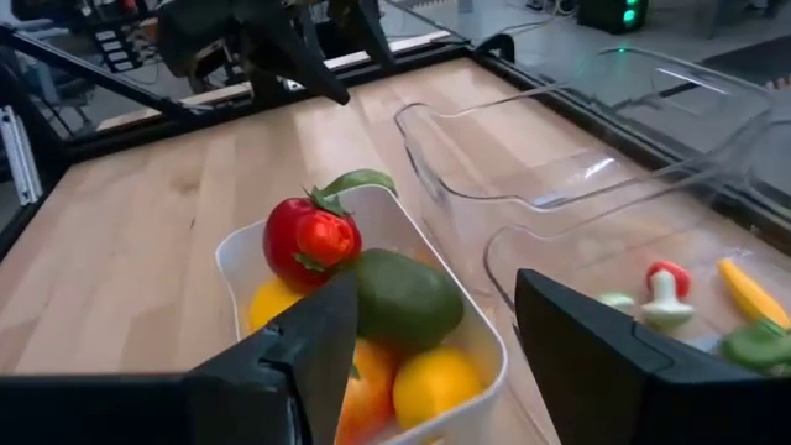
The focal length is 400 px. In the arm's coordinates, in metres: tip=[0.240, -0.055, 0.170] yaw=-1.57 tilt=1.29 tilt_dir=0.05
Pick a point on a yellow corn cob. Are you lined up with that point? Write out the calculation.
Yellow corn cob: at (759, 307)
Going straight down, the gripper lands: below the image
Gap right in the image ≈ 0.207 m
Gap up in the image ≈ 0.101 m
Image right, in the arm's axes = (cos(yaw), sin(yaw)) = (cos(-1.57), sin(-1.57)) = (0.001, -1.000)
Image up, in the arm's axes = (-sin(yaw), cos(yaw)) = (1.000, 0.001)
Move = gap right * image right + gap up * image up = 0.207 * (0.001, -1.000) + 0.101 * (1.000, 0.001) = (0.101, -0.207) m
New position = tip + move = (0.240, -0.055) + (0.101, -0.207) = (0.341, -0.262) m
Distance to move = sqrt(0.101^2 + (-0.207)^2) = 0.230 m
Lined up (within 0.02 m)? 0.230 >= 0.02, so no
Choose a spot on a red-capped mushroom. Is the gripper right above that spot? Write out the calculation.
Red-capped mushroom: at (669, 266)
Going straight down, the gripper lands: below the image
Gap right in the image ≈ 0.166 m
Gap up in the image ≈ 0.137 m
Image right, in the arm's axes = (cos(yaw), sin(yaw)) = (cos(-1.57), sin(-1.57)) = (0.001, -1.000)
Image up, in the arm's axes = (-sin(yaw), cos(yaw)) = (1.000, 0.001)
Move = gap right * image right + gap up * image up = 0.166 * (0.001, -1.000) + 0.137 * (1.000, 0.001) = (0.137, -0.166) m
New position = tip + move = (0.240, -0.055) + (0.137, -0.166) = (0.377, -0.221) m
Distance to move = sqrt(0.137^2 + (-0.166)^2) = 0.215 m
Lined up (within 0.02 m)? 0.215 >= 0.02, so no
